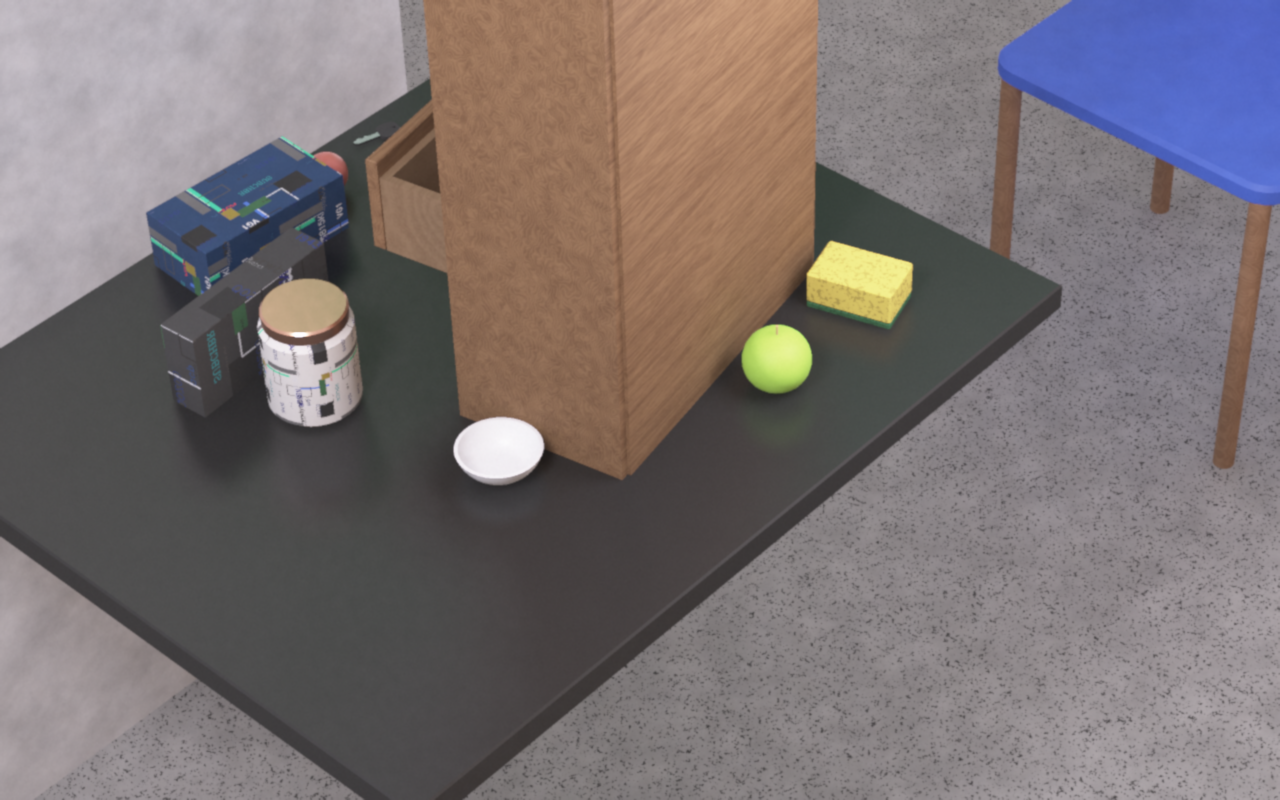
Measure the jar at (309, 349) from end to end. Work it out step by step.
Actual size ≈ 13.1 cm
Opposite edges: (299, 280), (320, 425)
Apparent size = √((320 - 299)² + (425 - 280)²) = 147 px
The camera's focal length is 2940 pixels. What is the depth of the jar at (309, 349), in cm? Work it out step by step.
Depth = focal length · actual size / apparent size = 2940 · 13.1 / 147 = 262.0 cm
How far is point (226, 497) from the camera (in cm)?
259.0
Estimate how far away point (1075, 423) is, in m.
3.89
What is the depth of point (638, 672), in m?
3.58
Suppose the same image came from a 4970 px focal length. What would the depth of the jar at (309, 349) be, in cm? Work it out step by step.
Depth = focal length · actual size / apparent size = 4970 · 13.1 / 147 = 442.9 cm
